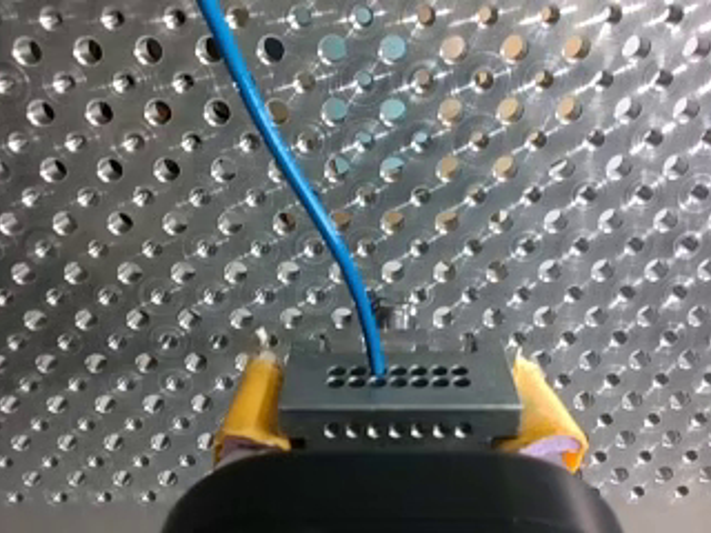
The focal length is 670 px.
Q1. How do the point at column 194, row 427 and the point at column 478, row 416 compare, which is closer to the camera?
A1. point at column 478, row 416

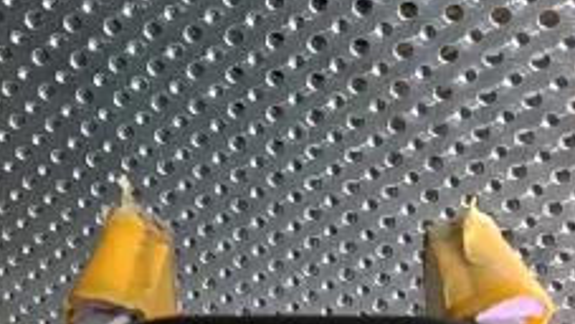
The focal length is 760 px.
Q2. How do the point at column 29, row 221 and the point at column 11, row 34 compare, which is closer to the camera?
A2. point at column 11, row 34

